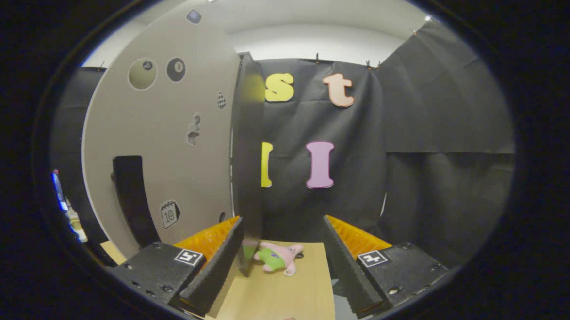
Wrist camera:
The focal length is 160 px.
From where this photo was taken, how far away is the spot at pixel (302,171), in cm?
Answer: 87.7
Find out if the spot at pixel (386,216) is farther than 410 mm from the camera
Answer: yes
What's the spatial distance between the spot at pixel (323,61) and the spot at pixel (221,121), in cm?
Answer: 89.5
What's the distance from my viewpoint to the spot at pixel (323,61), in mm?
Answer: 815
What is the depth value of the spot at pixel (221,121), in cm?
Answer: 35.3
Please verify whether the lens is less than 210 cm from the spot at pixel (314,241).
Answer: yes
